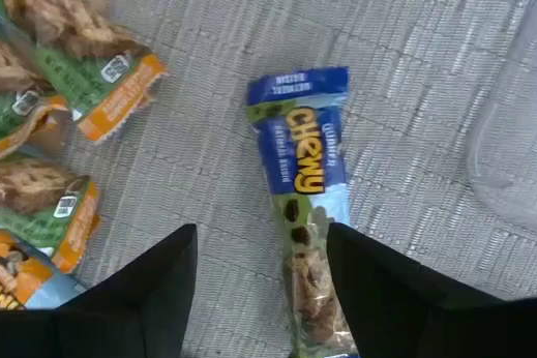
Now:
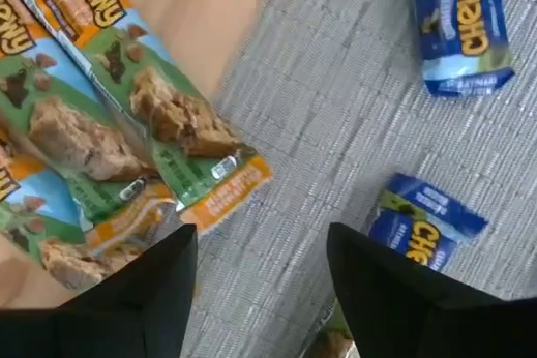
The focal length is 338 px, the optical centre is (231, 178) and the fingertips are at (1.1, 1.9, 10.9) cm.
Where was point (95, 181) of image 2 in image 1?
out of view
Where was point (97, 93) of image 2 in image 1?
out of view
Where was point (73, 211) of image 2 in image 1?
out of view
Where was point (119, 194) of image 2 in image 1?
[12, 107]
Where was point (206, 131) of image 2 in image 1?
[87, 30]
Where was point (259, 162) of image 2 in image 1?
[150, 60]
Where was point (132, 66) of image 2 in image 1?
out of view
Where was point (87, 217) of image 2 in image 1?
out of view
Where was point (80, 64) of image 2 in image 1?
out of view
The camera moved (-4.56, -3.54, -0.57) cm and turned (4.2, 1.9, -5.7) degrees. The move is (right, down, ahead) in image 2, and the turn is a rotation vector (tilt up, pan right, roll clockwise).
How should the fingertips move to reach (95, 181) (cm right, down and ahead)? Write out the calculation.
Match in image 1: out of view, so can't triangulate
Depth by eye ~ 14.4 cm
Right of the camera = (x - centre x) * depth / focal length = (95 - 231) * 14.4 / 338 = -5.8 cm
Down from the camera = (y - centre y) * depth / focal length = (181 - 178) * 14.4 / 338 = 0.1 cm
From the fingertips = (right, down, depth) - fingertips = (-5.8, 0.1, 14.4) - (1.1, 1.9, 10.9) = (-6.9, -1.8, 3.5) cm
Between the fingers? no
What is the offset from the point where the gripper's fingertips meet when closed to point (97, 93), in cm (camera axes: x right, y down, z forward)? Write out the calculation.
Match in image 1: out of view, so can't triangulate
Depth by eye ~ 14.5 cm
Right of the camera = (x - centre x) * depth / focal length = (97 - 231) * 14.5 / 338 = -5.7 cm
Down from the camera = (y - centre y) * depth / focal length = (93 - 178) * 14.5 / 338 = -3.6 cm
From the fingertips = (right, down, depth) - fingertips = (-5.7, -3.6, 14.5) - (1.1, 1.9, 10.9) = (-6.8, -5.5, 3.6) cm
Between the fingers? no
